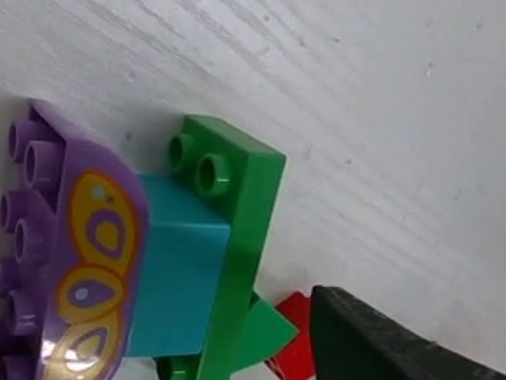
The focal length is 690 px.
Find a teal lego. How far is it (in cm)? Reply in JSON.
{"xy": [187, 238], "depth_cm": 14.2}
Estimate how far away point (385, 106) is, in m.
0.189
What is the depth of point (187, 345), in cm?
15.3
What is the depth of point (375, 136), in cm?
19.2
